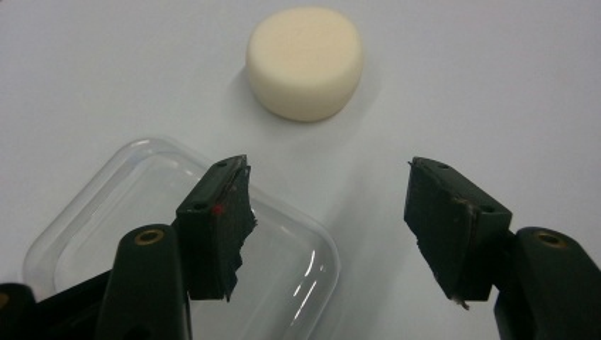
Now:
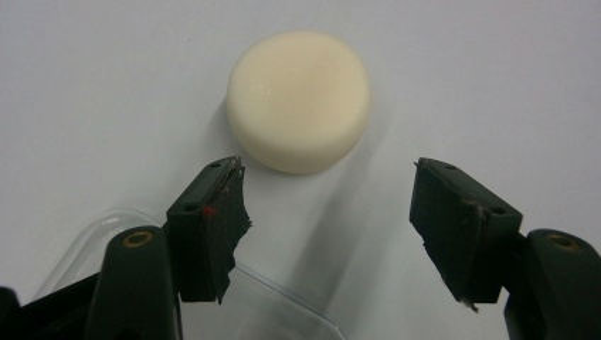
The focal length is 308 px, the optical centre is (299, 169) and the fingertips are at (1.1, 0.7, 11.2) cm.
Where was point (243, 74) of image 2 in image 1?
[260, 40]
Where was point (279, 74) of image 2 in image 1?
[290, 41]
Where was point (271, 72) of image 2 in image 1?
[283, 40]
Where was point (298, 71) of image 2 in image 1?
[305, 39]
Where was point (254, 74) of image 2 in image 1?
[270, 40]
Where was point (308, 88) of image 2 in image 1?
[312, 51]
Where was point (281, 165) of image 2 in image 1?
[288, 112]
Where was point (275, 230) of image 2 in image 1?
[281, 170]
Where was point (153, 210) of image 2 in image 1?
[183, 137]
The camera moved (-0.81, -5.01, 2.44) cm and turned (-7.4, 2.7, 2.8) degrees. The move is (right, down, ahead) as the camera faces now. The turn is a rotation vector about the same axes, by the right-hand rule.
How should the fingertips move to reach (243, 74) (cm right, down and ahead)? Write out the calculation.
Same point in image 1: (260, 40)
Lens distortion: small
With the camera's turn undone = (260, 40) rotated by (7.4, -2.7, -2.8) degrees = (234, -8)
Disparity in y = -8 - 74 = -82 px
Pixels from centre = -8 - 169 = -177 px
Depth = (focal length · move down - pixels from centre · move ahead) / disparity = (308 · (-5.01) - (-177) · 2.44) / (-82) = (-1543.08 - (-431.88)) / (-82) = -1111.2 / (-82) = 13.6 cm
Right of the camera = (x - centre x) · depth / focal length = (243 - 299) · 13.6 / 308 = -2.5 cm
Down from the camera = (y - centre y) · depth / focal length = (74 - 169) · 13.6 / 308 = -4.2 cm
From the fingertips = (right, down, depth) - fingertips = (-2.5, -4.2, 13.6) - (1.1, 0.7, 11.2) = (-3.6, -4.9, 2.4) cm
Between the fingers? no
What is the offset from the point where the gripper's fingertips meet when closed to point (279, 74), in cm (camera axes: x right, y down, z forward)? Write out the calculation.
Same point in image 1: (290, 41)
Lens distortion: small
With the camera's turn undone = (290, 41) rotated by (7.4, -2.7, -2.8) degrees = (267, -8)
Disparity in y = -8 - 74 = -82 px
Pixels from centre = -8 - 169 = -177 px
Depth = (focal length · move down - pixels from centre · move ahead) / disparity = (308 · (-5.01) - (-177) · 2.44) / (-82) = (-1543.08 - (-431.88)) / (-82) = -1111.2 / (-82) = 13.6 cm
Right of the camera = (x - centre x) · depth / focal length = (279 - 299) · 13.6 / 308 = -0.9 cm
Down from the camera = (y - centre y) · depth / focal length = (74 - 169) · 13.6 / 308 = -4.2 cm
From the fingertips = (right, down, depth) - fingertips = (-0.9, -4.2, 13.6) - (1.1, 0.7, 11.2) = (-2.0, -4.9, 2.4) cm
Between the fingers? no
